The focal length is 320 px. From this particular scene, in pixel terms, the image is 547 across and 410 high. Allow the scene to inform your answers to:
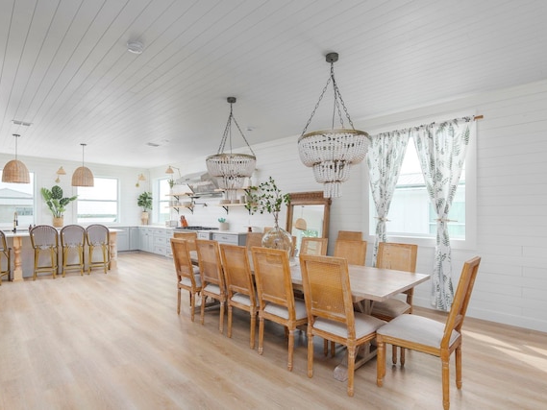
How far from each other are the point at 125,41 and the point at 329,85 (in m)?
2.11

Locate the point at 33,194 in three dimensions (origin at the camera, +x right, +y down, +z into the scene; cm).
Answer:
(-615, -27, 812)

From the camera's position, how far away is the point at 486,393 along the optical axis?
235 centimetres

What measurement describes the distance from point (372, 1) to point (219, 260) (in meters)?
2.57

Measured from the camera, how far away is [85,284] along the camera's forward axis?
18.1 feet

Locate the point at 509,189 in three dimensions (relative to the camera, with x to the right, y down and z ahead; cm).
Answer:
(273, -18, 381)

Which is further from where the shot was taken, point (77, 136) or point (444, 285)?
point (77, 136)

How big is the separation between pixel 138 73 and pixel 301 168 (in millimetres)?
3292

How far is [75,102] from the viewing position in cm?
408

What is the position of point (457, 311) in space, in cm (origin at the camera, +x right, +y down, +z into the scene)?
(117, 68, 211)

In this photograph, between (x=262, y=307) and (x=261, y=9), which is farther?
(x=262, y=307)

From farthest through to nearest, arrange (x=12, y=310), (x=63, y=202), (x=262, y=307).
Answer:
1. (x=63, y=202)
2. (x=12, y=310)
3. (x=262, y=307)

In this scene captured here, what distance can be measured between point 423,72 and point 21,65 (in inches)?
156

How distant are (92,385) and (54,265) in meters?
4.72

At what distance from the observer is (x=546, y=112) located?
3574mm

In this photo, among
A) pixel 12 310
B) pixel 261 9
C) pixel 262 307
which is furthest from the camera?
pixel 12 310

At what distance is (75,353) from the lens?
2.89 m

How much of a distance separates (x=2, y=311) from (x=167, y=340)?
8.18 ft

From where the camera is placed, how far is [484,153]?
157 inches

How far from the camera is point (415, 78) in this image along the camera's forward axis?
11.4ft

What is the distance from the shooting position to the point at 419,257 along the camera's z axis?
4.46 m

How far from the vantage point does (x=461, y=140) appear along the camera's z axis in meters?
4.09

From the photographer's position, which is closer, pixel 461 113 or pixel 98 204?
pixel 461 113
